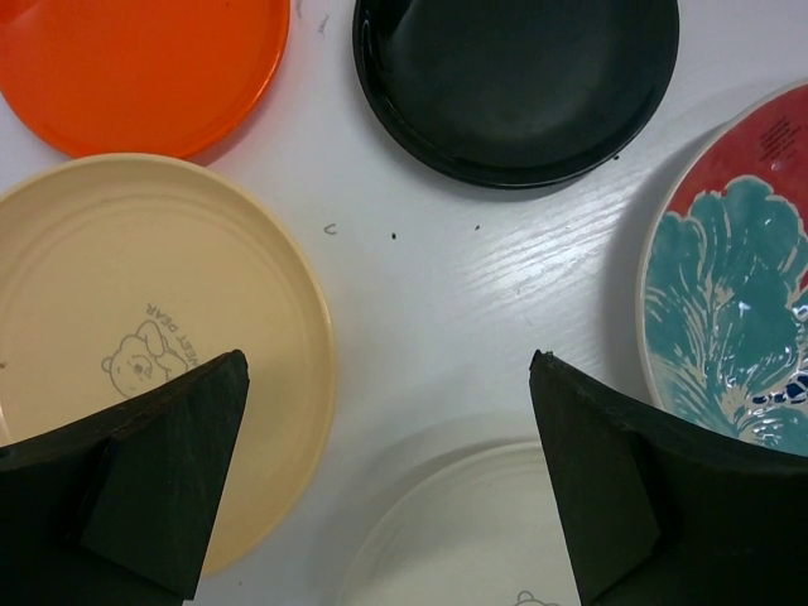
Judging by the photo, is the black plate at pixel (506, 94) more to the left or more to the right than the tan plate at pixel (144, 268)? right
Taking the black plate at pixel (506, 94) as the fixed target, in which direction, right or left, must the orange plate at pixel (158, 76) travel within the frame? right
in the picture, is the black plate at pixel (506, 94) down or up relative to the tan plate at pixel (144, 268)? up
